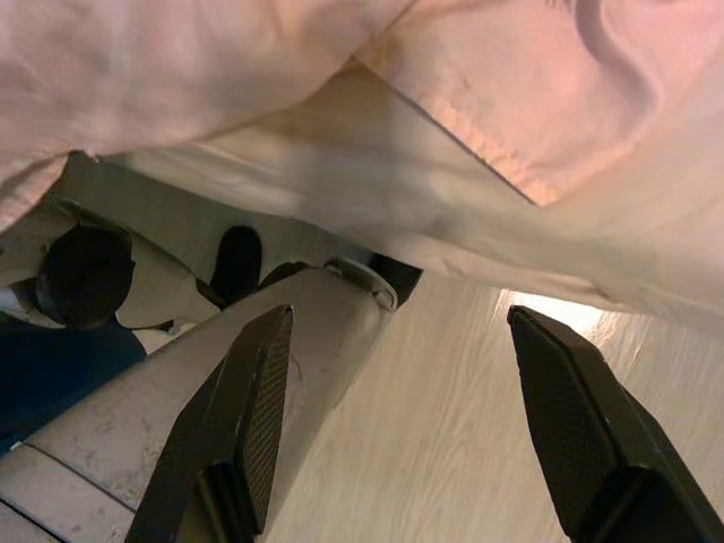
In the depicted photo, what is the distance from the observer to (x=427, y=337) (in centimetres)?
62.3

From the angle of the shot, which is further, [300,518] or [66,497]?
[300,518]

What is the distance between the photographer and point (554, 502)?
85mm

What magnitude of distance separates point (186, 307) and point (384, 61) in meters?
0.478

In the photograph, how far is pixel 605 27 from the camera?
12.9cm

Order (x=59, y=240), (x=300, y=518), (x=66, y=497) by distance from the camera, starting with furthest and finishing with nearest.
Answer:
(x=300, y=518) → (x=59, y=240) → (x=66, y=497)

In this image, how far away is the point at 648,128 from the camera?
0.455 ft

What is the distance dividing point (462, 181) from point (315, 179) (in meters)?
0.072

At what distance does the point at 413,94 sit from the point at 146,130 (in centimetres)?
8.8

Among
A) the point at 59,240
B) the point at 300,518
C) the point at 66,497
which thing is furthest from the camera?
the point at 300,518

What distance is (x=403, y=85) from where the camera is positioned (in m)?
0.142

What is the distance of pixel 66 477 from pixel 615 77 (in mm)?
195

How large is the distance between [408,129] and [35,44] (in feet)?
0.362

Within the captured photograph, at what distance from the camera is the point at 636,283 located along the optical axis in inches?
7.39

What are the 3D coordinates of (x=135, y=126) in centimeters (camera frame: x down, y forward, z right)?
(-4.6, 14.9, -7.4)

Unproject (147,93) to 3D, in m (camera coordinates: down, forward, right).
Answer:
(-0.051, 0.136, -0.064)

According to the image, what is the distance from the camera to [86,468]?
0.129 m

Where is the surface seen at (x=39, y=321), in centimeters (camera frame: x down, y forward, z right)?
(4.3, 35.5, -25.2)

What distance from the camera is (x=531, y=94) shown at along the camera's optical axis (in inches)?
5.54

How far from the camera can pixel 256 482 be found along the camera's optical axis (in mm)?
76

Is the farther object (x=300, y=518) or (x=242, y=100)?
(x=300, y=518)

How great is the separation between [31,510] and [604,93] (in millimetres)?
198

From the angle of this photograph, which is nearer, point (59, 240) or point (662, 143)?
point (662, 143)
